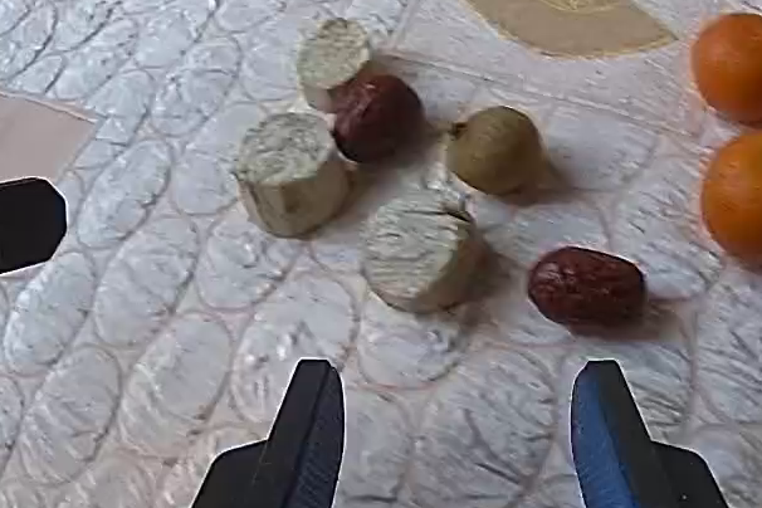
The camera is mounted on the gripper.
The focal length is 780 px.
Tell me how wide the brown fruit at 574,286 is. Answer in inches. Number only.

0.7

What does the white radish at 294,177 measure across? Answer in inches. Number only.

1.2

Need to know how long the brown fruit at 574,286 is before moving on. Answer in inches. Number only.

1.1

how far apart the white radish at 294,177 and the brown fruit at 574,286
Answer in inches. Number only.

3.2

